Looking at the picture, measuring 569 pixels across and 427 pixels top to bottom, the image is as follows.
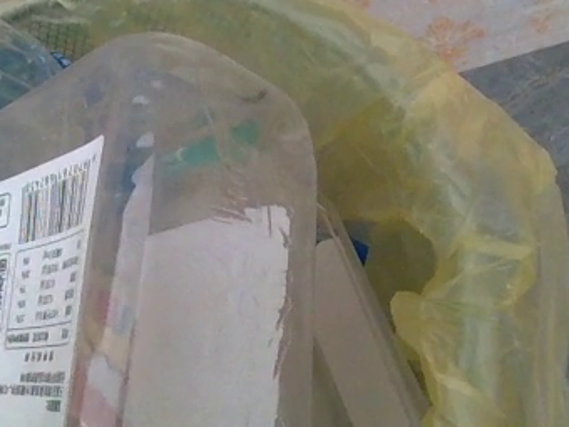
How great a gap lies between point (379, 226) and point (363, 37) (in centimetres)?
5.4

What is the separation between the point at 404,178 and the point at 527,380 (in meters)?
0.06

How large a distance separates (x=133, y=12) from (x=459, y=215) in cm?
13.7

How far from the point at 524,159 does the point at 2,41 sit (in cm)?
14.1

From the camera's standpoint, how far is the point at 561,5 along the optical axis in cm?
45.9

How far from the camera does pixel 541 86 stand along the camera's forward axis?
479mm

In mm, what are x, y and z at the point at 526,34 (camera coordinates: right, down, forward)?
(172, -128, 478)

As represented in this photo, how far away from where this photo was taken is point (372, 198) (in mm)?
188

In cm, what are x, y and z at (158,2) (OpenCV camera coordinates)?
(-4.2, -7.0, 21.6)

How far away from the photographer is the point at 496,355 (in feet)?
0.43

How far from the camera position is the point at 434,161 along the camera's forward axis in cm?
15.3

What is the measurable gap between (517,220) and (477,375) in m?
0.03

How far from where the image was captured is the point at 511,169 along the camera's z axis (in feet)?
0.48

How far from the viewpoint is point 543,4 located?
456mm

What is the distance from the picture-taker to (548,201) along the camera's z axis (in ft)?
0.49

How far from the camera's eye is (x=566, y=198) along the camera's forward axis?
43.9cm

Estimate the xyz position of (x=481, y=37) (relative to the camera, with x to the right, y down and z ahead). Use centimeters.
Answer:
(13.9, -12.5, 47.4)
